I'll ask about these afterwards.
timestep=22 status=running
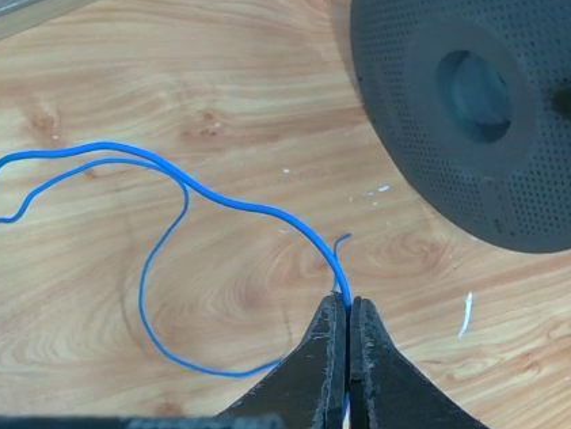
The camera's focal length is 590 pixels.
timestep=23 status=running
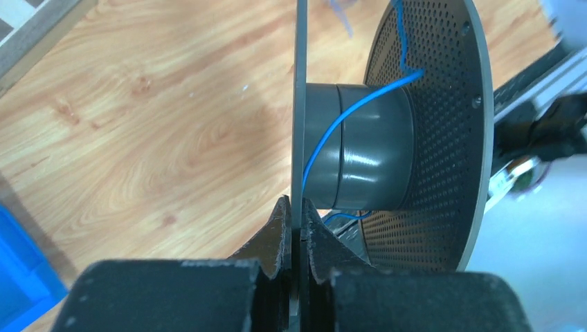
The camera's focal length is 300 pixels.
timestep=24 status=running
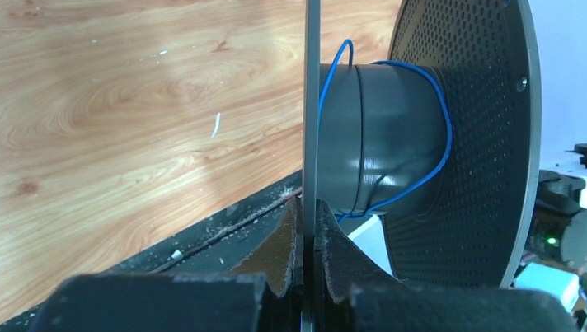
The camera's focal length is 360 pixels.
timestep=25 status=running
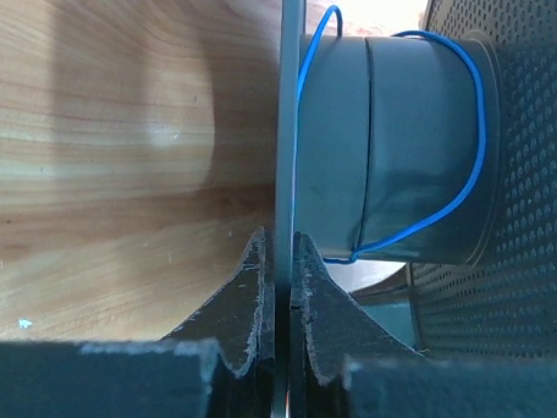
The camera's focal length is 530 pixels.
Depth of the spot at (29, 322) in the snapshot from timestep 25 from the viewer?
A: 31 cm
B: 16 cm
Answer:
B
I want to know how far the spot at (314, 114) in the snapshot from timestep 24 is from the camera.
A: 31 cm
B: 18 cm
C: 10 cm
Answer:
C
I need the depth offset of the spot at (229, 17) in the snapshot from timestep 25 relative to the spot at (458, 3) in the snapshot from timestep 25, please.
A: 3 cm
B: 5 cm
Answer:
B
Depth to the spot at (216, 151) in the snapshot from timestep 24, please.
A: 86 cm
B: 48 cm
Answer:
B
